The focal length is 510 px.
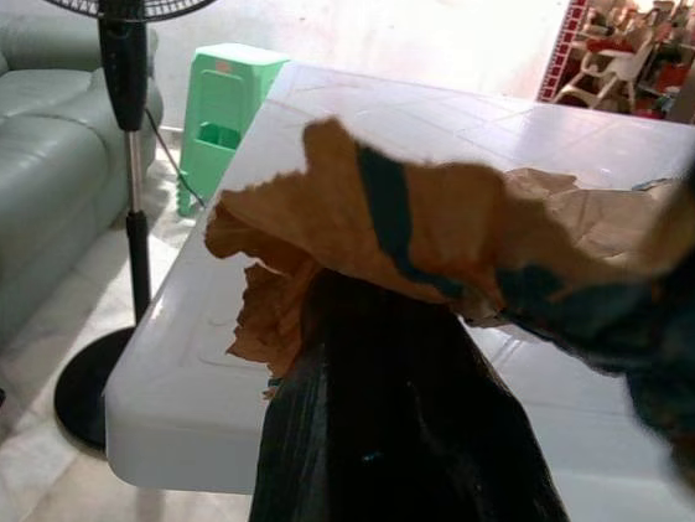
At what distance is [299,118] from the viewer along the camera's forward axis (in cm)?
57.5

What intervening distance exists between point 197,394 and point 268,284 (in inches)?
5.35

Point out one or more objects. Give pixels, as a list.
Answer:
- paper (434, 225)

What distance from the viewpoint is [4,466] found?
888 mm

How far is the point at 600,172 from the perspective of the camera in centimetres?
60.0

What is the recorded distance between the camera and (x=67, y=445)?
0.941 m

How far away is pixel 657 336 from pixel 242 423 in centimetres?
16.7

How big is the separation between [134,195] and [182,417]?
0.710 metres

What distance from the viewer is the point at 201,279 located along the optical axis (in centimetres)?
28.1

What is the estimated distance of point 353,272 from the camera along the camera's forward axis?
0.076m

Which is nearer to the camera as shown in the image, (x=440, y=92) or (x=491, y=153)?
(x=491, y=153)

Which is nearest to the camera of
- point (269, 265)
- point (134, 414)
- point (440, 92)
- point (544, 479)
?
point (544, 479)

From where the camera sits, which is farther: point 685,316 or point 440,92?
point 440,92

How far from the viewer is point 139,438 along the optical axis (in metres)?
0.202

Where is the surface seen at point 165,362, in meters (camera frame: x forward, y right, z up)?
(0.226, -0.082, -0.046)

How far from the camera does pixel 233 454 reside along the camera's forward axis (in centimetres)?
20.4

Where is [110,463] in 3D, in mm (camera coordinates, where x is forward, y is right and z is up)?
(211, -100, -85)
